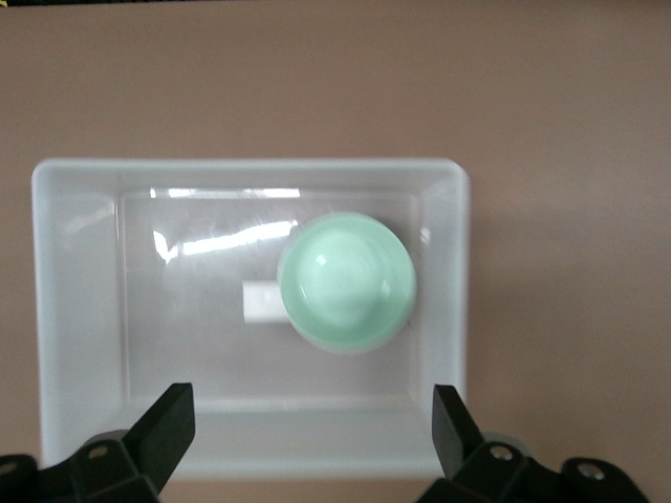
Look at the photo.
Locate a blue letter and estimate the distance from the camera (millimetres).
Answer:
No blue letter in this image
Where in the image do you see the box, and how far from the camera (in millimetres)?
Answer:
(63, 314), 322 mm
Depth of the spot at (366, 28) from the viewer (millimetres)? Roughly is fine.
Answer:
389 mm
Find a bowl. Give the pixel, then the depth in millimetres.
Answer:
(347, 281), 398 mm
